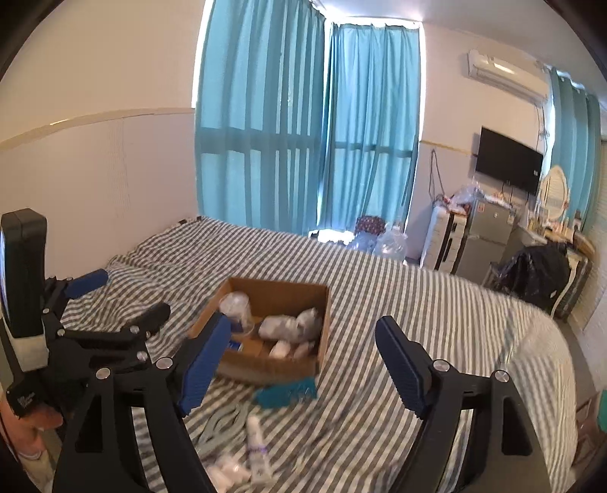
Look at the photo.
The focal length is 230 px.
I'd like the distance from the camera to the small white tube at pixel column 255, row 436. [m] 0.270 meters
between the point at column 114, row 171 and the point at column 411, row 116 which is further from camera The point at column 411, row 116
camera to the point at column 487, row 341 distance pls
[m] 0.410 meters
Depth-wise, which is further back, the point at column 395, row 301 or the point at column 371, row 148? The point at column 371, row 148
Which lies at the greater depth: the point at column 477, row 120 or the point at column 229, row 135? The point at column 477, row 120
